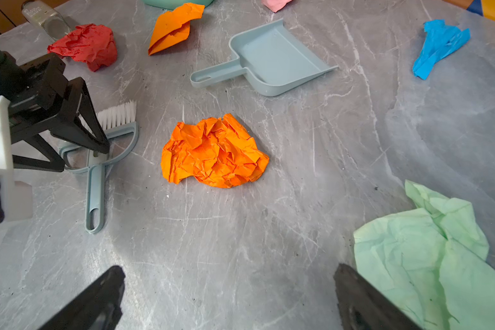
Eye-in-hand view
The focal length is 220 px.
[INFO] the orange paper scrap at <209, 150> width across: 114 mm
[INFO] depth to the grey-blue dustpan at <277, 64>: 316 mm
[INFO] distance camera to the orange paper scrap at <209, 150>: 248 mm
